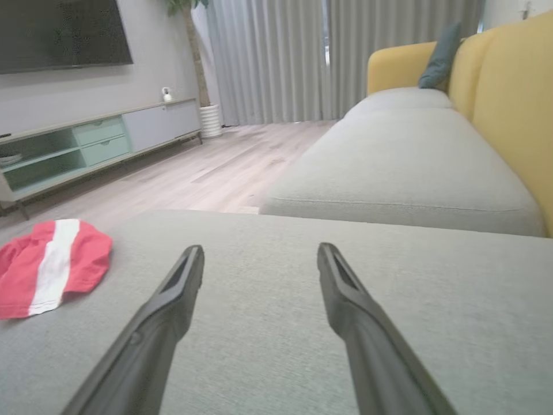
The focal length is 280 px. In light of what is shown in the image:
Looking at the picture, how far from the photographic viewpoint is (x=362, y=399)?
0.212 feet

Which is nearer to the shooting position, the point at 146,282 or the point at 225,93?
the point at 146,282

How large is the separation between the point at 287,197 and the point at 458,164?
1.285ft

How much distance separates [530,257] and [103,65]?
304.5 cm

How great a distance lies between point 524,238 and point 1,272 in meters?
0.708

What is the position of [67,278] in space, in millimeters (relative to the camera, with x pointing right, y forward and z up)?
(-287, 360, -96)

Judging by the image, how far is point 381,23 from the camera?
10.637 ft

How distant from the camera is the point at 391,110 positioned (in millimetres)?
1439

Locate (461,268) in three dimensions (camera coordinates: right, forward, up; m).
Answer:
(0.193, 0.301, -0.064)

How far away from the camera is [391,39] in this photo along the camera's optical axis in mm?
3270

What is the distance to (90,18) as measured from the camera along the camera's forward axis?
2280mm

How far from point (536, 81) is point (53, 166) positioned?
2.696m

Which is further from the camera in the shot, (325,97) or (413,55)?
(325,97)

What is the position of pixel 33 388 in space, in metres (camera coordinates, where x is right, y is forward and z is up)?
(-0.223, 0.225, -0.166)

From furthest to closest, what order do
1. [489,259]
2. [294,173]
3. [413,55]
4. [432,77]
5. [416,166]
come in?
1. [413,55]
2. [432,77]
3. [294,173]
4. [416,166]
5. [489,259]

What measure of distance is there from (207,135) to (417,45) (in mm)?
2357

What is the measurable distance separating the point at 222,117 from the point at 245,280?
171.42 inches

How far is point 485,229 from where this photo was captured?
0.522 m

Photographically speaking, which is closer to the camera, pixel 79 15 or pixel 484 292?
pixel 484 292

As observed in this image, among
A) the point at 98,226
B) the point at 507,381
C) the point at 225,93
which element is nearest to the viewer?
the point at 507,381

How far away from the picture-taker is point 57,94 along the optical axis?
215.4 centimetres

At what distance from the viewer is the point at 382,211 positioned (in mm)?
581

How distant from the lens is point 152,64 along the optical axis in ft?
9.929
